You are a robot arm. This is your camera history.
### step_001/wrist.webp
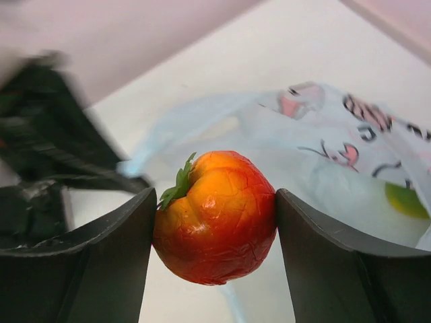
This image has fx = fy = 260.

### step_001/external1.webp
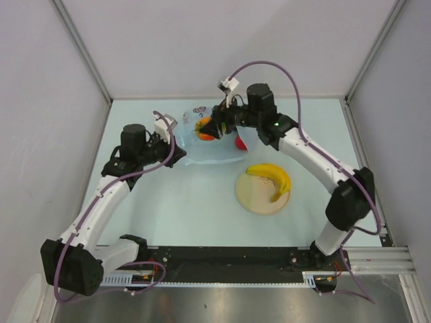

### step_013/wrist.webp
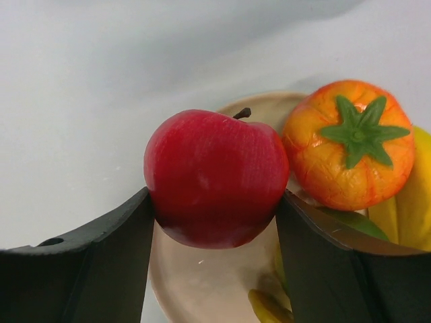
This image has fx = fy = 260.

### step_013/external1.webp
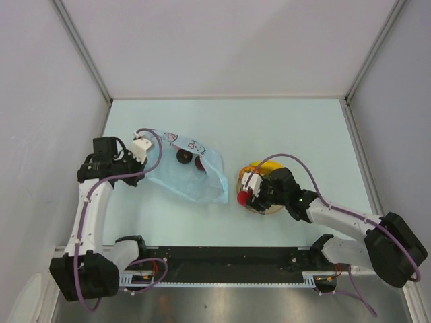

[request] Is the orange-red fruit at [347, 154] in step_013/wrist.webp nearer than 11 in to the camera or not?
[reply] Yes.
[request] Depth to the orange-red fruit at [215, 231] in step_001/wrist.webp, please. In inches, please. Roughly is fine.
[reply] 5 in.
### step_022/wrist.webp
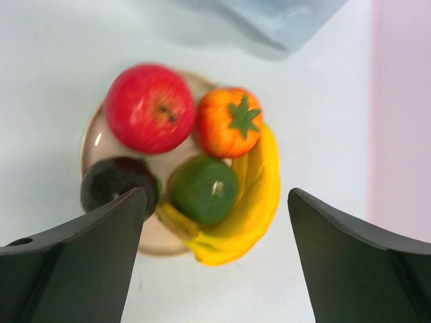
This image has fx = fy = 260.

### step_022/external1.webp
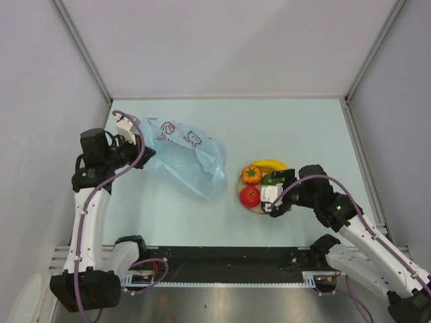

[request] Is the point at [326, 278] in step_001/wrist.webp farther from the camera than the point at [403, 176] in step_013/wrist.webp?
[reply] No.
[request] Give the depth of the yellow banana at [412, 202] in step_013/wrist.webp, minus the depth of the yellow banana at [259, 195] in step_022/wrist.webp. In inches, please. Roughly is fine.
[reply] -5 in.
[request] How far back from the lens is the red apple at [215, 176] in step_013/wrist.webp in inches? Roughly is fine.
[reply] 4 in.
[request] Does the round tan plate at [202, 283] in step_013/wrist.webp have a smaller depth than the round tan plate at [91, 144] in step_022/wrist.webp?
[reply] Yes.
